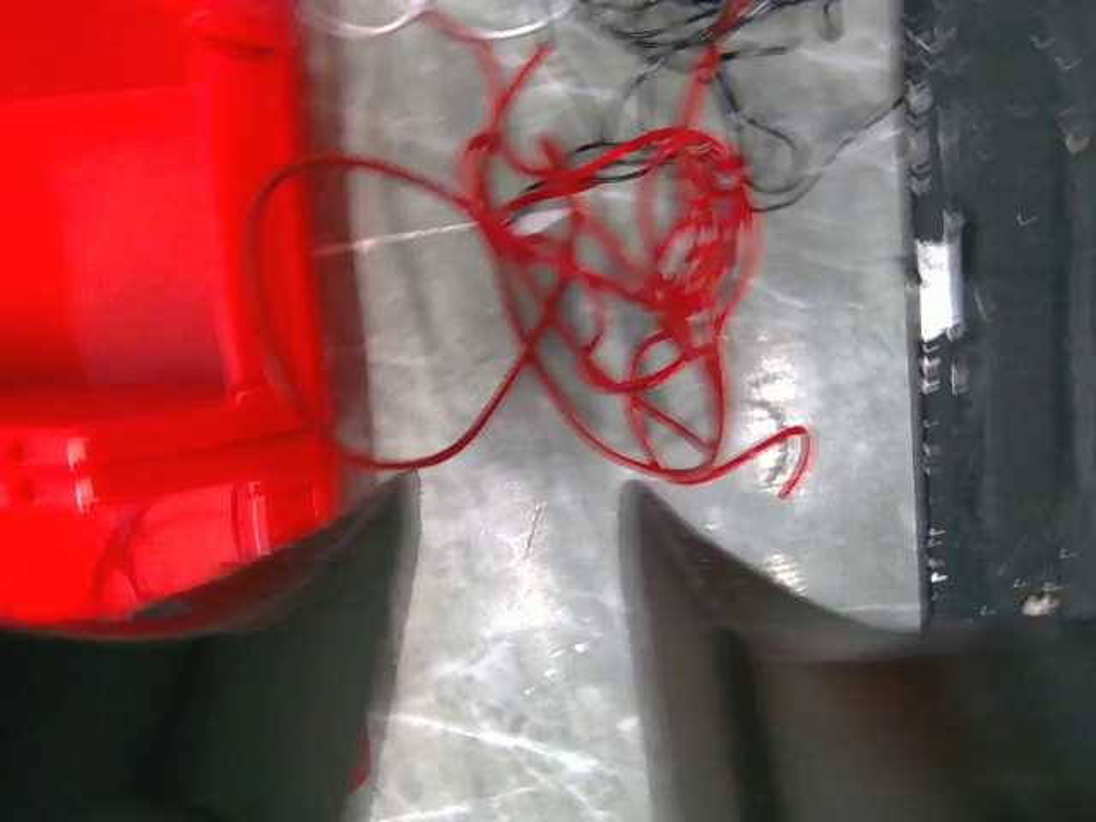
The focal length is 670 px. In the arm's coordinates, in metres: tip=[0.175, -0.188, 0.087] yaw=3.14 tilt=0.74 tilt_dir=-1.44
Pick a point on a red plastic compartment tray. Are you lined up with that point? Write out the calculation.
Red plastic compartment tray: pixel (158, 466)
Where the gripper would land, going straight down: (559, 433)
Error right in the image: about -0.095 m
Error up in the image: about 0.001 m
Image right, in the arm's axes = (cos(yaw), sin(yaw)) = (cos(3.14), sin(3.14)) = (-1.000, 0.002)
Image up, in the arm's axes = (-sin(yaw), cos(yaw)) = (-0.002, -1.000)
Move = error right * image right + error up * image up = -0.095 * (-1.000, 0.002) + 0.001 * (-0.002, -1.000) = (0.095, -0.001) m
Goal = tip + move = (0.175, -0.188) + (0.095, -0.001) = (0.270, -0.189) m
Distance to move = sqrt(0.095^2 + (-0.001)^2) = 0.095 m
Lined up (within 0.02 m)? 0.095 >= 0.02, so no
